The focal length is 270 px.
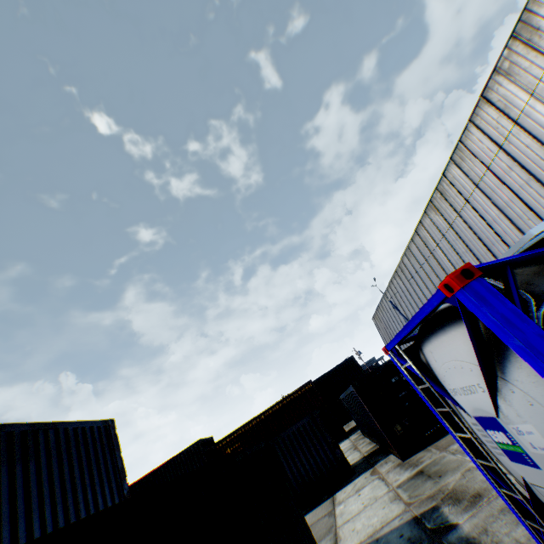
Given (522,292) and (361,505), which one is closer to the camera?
(522,292)

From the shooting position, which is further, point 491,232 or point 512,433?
point 491,232

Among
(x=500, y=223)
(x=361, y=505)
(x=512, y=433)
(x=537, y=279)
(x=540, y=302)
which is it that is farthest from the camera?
(x=500, y=223)

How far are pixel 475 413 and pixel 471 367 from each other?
0.69 meters

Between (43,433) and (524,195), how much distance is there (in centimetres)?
2267

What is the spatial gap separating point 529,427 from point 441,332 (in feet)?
3.42

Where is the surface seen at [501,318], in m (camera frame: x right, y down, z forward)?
(1.68, 0.34, 2.00)

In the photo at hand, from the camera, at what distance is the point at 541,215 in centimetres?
1447

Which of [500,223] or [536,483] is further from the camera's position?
[500,223]

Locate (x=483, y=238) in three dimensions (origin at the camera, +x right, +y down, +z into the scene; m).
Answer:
(14.63, -2.33, 18.84)

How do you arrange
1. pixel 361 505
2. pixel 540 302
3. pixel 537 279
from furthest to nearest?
pixel 361 505
pixel 537 279
pixel 540 302

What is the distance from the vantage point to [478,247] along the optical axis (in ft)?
64.3

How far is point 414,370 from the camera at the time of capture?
4.05 meters

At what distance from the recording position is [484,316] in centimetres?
209

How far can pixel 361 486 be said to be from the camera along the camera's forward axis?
10188 millimetres

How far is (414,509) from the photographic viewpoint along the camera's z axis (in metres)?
6.40

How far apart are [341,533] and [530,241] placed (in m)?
9.04

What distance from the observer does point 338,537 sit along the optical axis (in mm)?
7496

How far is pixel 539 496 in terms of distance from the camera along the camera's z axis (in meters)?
2.86

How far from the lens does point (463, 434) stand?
360 centimetres

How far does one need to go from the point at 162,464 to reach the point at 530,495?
2431 centimetres

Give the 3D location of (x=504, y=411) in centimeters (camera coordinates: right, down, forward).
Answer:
(219, 132, 256)

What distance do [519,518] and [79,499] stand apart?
28.5 ft
